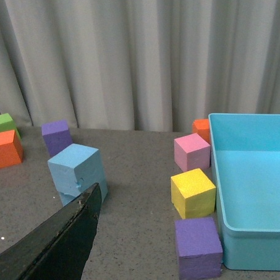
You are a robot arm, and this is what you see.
Seen from the wrist camera, the purple cube seen at (198, 246) is offset from the fingertips by 1.9 cm right.
The gripper's remaining advance to be level with the purple cube seen at (198, 246) is 12.9 cm.
